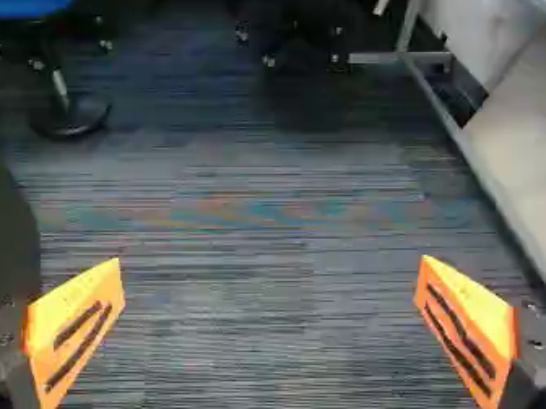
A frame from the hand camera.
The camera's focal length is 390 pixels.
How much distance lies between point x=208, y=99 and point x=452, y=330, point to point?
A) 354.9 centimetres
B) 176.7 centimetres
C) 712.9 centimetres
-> B
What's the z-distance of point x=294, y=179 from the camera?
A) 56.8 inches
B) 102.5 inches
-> A
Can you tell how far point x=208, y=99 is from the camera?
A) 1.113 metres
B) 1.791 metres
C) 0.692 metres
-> B
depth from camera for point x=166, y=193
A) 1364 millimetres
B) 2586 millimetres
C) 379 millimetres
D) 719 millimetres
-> A
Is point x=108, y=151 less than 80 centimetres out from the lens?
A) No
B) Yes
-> A
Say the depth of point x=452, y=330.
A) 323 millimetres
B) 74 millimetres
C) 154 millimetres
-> C
